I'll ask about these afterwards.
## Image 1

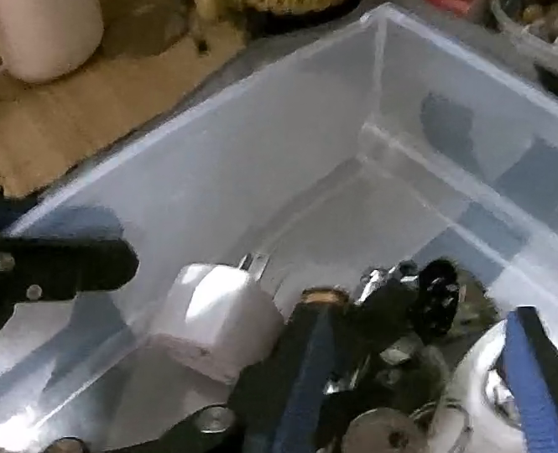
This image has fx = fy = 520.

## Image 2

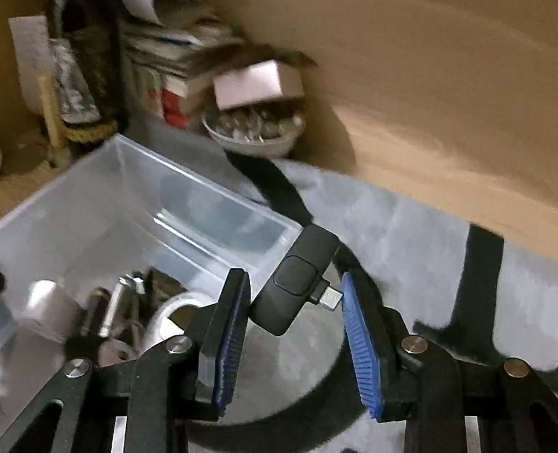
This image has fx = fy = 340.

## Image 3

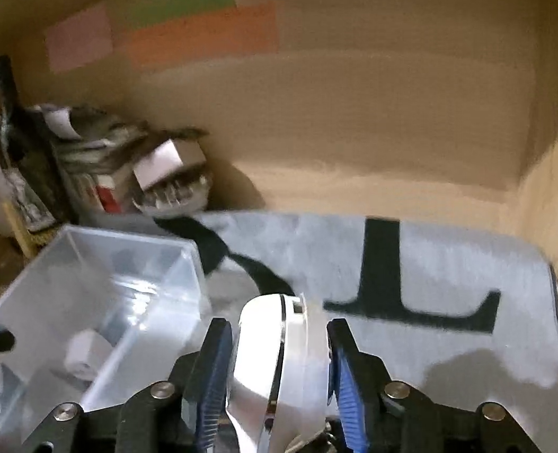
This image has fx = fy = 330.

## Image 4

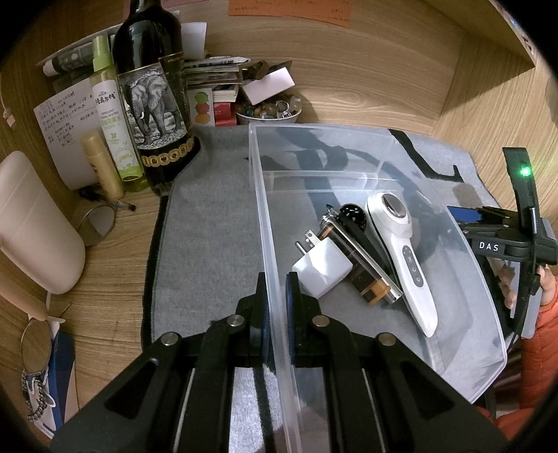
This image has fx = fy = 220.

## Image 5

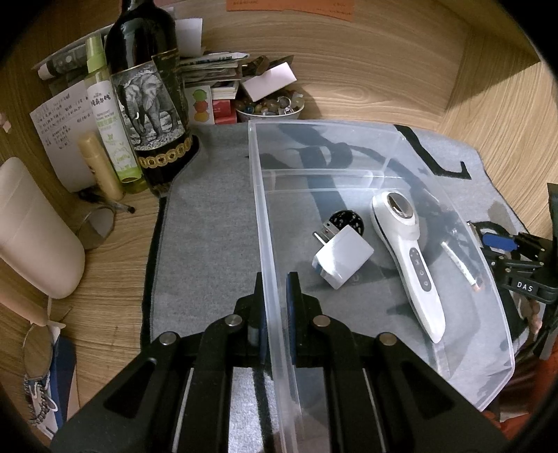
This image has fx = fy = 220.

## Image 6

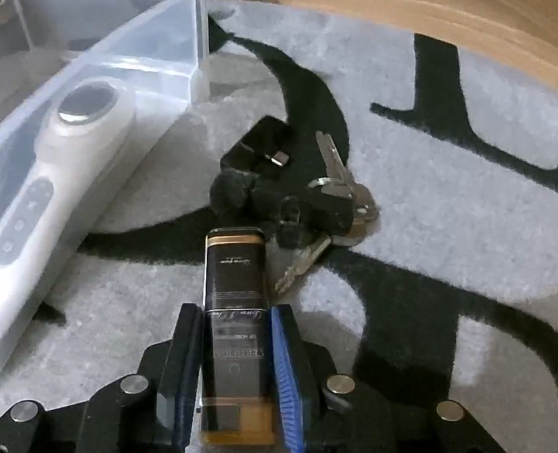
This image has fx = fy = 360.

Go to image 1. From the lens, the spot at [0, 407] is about 0.188 m away.
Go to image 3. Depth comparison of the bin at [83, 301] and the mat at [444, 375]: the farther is the bin.
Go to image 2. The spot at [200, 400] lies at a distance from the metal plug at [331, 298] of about 0.069 m.
